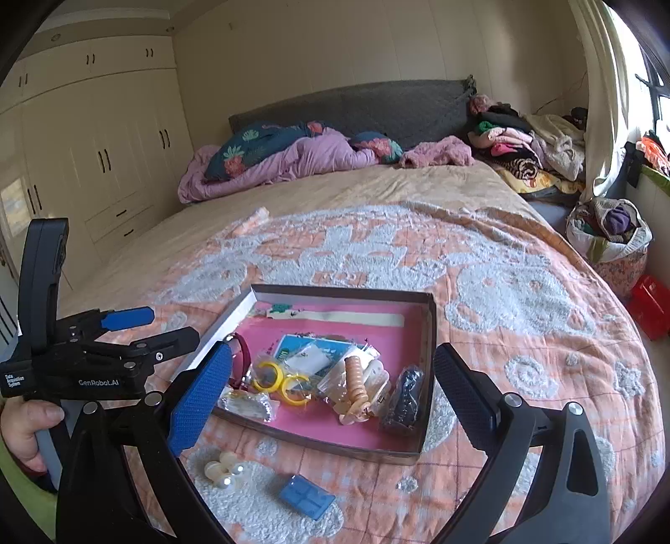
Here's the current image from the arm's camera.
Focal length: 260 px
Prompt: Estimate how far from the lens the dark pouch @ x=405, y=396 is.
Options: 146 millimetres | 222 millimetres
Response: 222 millimetres

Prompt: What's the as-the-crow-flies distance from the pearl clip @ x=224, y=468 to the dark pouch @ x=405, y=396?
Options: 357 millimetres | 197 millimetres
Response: 197 millimetres

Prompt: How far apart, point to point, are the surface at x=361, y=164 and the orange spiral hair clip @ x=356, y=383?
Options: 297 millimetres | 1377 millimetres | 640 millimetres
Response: 1377 millimetres

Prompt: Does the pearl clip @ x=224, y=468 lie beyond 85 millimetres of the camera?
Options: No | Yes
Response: Yes

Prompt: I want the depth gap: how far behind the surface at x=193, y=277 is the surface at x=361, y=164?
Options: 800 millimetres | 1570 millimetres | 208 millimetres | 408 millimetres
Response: 800 millimetres

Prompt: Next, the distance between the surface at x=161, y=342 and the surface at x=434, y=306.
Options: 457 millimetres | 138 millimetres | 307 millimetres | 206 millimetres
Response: 307 millimetres

